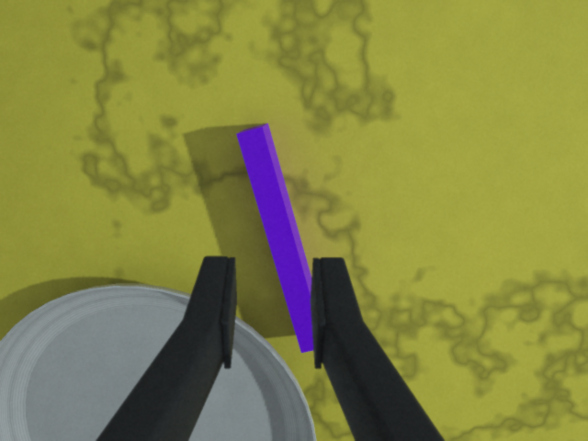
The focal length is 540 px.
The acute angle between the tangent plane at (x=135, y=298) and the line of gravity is 65°.
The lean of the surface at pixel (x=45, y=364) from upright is 90°.
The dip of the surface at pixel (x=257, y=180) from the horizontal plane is 0°.
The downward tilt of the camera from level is 74°.
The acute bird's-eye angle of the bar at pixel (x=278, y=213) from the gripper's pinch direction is 73°.
